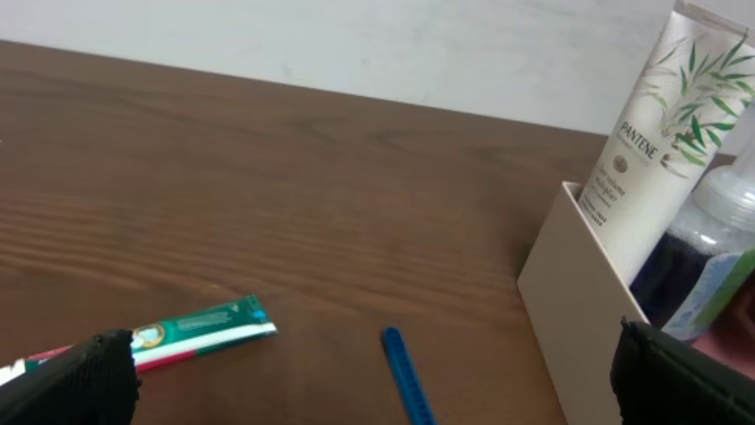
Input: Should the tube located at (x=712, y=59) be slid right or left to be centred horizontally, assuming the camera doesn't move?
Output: left
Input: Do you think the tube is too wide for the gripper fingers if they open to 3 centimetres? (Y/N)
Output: Y
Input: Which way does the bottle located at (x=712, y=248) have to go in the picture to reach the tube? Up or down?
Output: up
